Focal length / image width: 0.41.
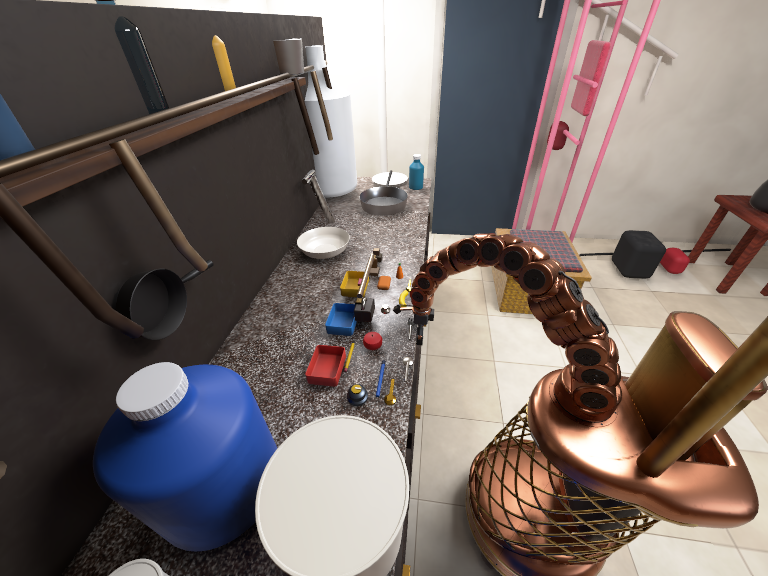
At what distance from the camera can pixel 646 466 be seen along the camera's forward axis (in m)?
0.805

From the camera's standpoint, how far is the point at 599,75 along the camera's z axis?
2162 mm

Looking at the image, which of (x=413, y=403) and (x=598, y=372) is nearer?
(x=598, y=372)

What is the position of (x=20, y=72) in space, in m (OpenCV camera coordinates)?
(-0.633, -0.375, 0.583)

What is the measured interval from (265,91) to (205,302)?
78.9 centimetres

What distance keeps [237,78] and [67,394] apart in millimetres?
1104

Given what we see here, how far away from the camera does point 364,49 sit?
274.3cm

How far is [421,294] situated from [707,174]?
341.1 cm

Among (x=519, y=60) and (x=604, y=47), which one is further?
(x=519, y=60)

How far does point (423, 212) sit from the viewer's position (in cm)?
202.8

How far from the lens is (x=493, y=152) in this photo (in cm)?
303.6

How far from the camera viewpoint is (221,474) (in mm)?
621

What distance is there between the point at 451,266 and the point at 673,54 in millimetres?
2857

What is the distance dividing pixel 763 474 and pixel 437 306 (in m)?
1.932

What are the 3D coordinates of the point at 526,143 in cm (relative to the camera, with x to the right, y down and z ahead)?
(125.5, -127.3, 295.2)

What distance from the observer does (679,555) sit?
55.35 inches

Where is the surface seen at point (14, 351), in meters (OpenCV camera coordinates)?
(-0.663, 0.114, 0.601)

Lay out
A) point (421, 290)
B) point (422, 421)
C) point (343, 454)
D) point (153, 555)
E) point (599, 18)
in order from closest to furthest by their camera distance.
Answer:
point (343, 454)
point (153, 555)
point (421, 290)
point (422, 421)
point (599, 18)

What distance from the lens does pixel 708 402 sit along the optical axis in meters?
0.643

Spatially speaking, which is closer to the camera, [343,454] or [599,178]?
[343,454]

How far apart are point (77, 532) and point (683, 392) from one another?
1434mm

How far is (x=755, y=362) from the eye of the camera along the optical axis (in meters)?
0.561

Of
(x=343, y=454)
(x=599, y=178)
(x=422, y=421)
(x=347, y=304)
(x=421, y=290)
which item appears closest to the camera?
(x=343, y=454)
